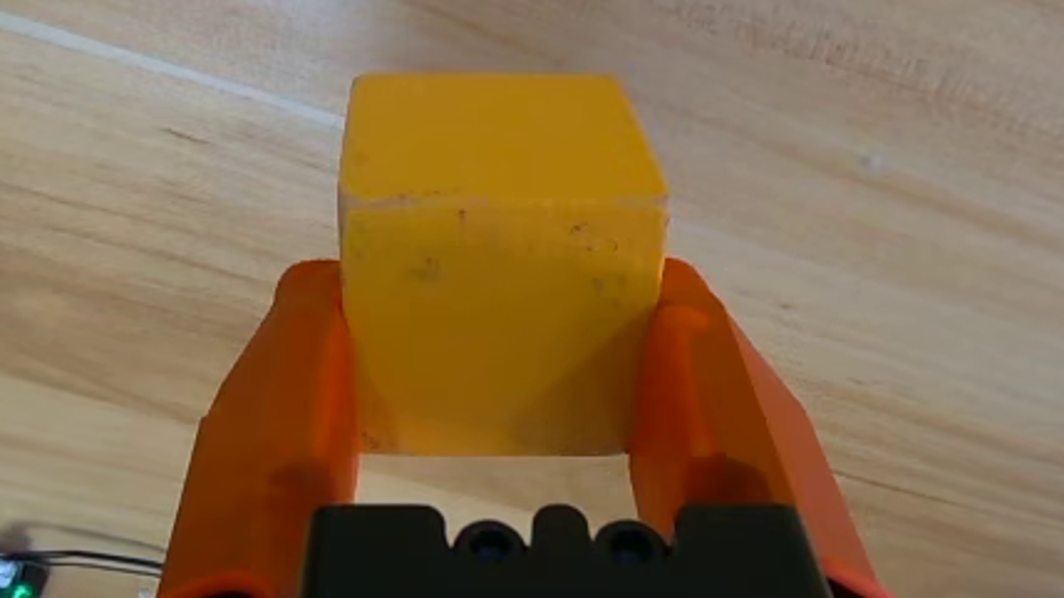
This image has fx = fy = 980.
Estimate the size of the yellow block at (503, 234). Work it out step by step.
Physical span ≈ 5.5 cm
Opposite edges: (503, 75), (503, 452)
Span in the image = 452 - 75 = 377 px
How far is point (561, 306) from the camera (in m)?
0.13
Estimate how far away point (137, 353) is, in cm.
23.3
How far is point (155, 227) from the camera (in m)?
0.22
